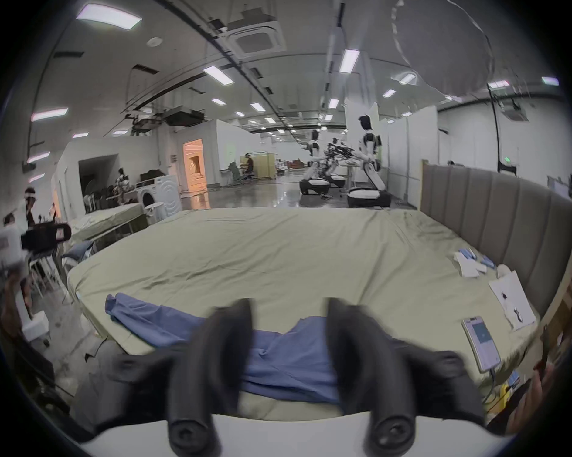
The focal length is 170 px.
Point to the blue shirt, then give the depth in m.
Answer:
(279, 351), 0.252 m

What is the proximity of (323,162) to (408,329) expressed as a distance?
4.07 meters

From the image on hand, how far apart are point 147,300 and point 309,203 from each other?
325.8 cm

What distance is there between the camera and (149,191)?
2.19m

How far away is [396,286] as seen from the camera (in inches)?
14.95

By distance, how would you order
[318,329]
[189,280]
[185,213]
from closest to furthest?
[318,329], [189,280], [185,213]

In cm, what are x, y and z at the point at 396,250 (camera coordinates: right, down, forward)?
(40.3, 8.0, 54.9)

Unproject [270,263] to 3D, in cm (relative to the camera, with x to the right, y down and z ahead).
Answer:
(-4.7, 10.8, 53.4)

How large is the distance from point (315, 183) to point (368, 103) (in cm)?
405.3

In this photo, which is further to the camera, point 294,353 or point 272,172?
point 272,172

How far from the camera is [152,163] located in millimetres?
5651

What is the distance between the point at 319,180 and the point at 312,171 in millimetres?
281

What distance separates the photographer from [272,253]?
1.950 feet

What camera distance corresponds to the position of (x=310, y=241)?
0.67 m

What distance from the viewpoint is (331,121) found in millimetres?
6963

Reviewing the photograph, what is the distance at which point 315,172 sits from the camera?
13.227 ft

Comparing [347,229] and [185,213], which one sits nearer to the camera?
[347,229]

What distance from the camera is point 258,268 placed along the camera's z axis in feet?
1.66
